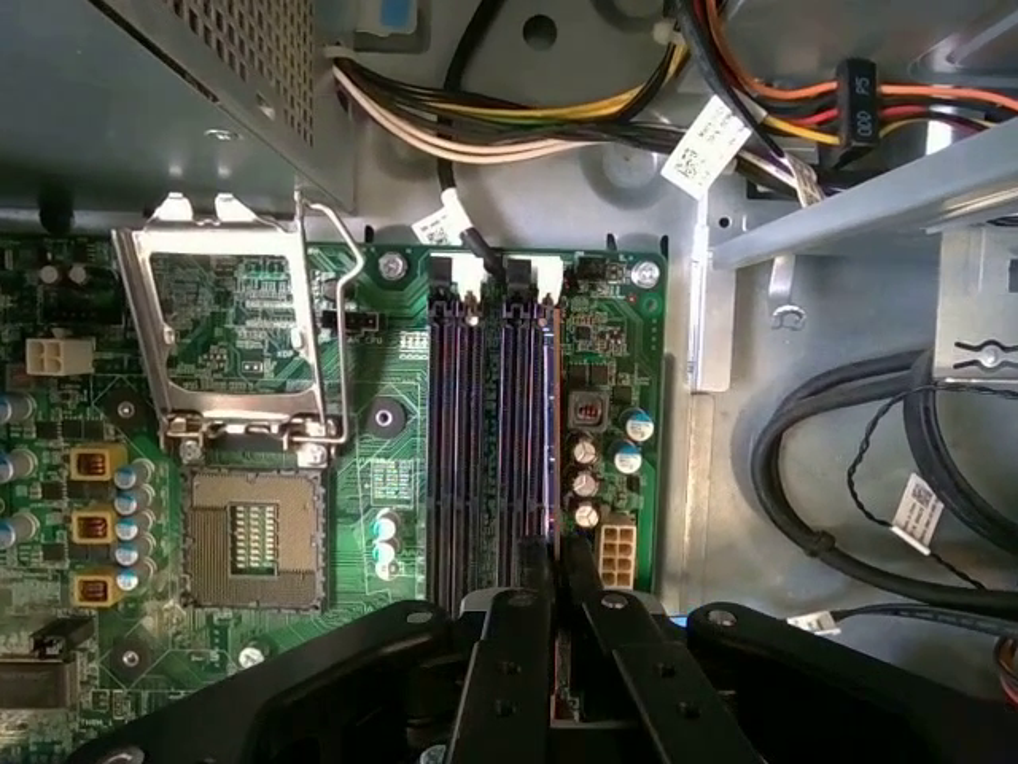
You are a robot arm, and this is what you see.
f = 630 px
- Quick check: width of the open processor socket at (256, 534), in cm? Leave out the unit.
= 4.0
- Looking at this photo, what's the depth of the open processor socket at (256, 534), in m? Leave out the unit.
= 0.184
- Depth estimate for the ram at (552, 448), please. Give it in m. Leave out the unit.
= 0.172
